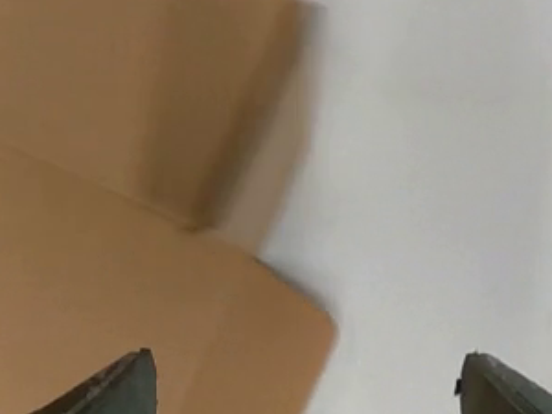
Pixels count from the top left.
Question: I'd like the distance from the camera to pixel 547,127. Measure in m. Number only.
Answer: 0.340

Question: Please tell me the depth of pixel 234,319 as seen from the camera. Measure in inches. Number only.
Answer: 13.7

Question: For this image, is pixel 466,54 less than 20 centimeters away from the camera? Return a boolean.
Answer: false

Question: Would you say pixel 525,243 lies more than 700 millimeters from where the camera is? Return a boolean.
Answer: false

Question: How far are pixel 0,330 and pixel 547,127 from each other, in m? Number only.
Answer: 0.283

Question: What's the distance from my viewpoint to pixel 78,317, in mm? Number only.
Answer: 355

